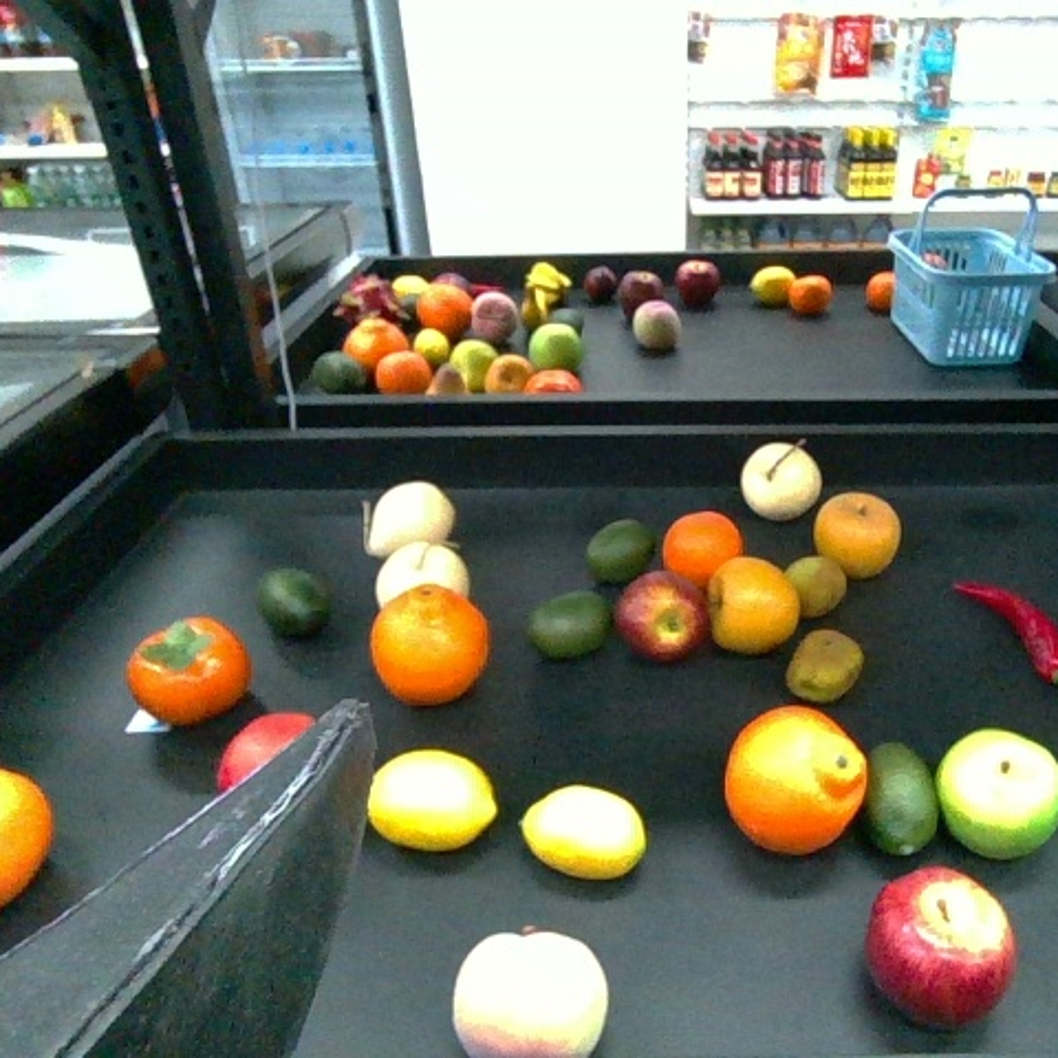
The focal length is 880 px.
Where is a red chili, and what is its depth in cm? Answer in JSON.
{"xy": [1041, 638], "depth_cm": 77.0}
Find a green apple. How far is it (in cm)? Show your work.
Location: (1001, 794)
Edge pixels: (1001, 730), (1001, 858)
Size in pixels = 858 - 730 = 128 px
Real size ≈ 8.6 cm
Distance from the camera = focal length × real size / size in pixels = 880 × 8.6 / 128 = 59.1 cm
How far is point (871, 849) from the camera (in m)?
0.594
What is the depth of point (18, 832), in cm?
55.7
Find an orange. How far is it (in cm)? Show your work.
Location: (796, 772)
Edge pixels: (742, 830), (844, 729)
Size in pixels = √((844 - 742)² + (830 - 729)²) = 144 px
Real size ≈ 9.6 cm
Distance from the camera = focal length × real size / size in pixels = 880 × 9.6 / 144 = 58.7 cm
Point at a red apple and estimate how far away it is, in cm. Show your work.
Location: (940, 946)
Edge pixels: (888, 998), (991, 895)
Size in pixels = √((991 - 888)² + (998 - 895)²) = 146 px
Real size ≈ 8.2 cm
Distance from the camera = focal length × real size / size in pixels = 880 × 8.2 / 146 = 49.4 cm
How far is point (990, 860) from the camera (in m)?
0.589
